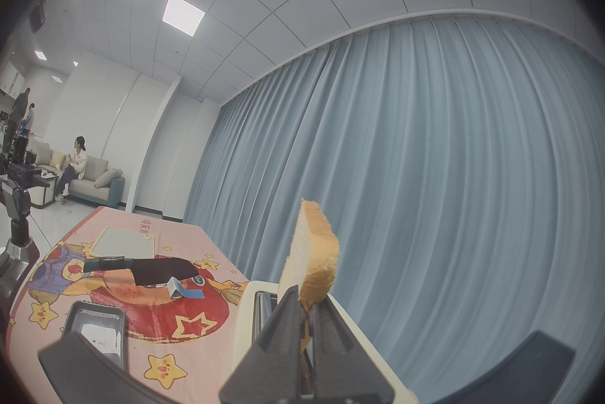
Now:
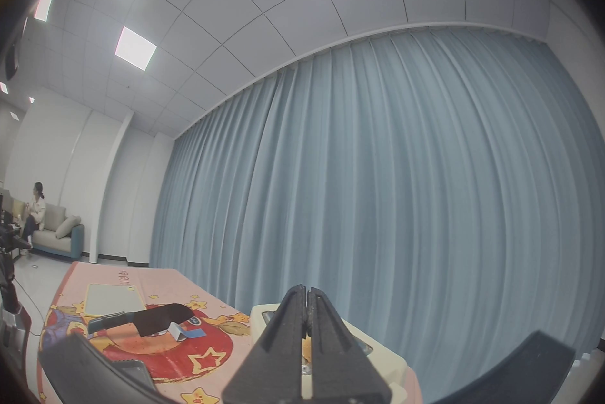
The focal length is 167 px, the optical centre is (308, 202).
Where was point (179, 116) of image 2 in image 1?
[226, 83]
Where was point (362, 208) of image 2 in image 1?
[403, 197]
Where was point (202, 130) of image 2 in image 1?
[248, 99]
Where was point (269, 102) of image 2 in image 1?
[318, 73]
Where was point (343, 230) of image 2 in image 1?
[378, 217]
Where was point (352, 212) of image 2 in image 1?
[392, 200]
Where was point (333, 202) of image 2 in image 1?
[373, 185]
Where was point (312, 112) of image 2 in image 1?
[363, 86]
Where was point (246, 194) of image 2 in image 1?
[282, 164]
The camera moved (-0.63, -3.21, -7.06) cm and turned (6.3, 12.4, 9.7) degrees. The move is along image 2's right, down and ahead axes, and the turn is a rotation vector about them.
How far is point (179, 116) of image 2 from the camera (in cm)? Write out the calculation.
In image 1: (226, 83)
Lens distortion: too large to triangulate
Depth ≈ 244.7 cm
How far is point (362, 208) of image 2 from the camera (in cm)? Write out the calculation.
In image 1: (403, 197)
Lens distortion: too large to triangulate
Depth ≈ 87.8 cm
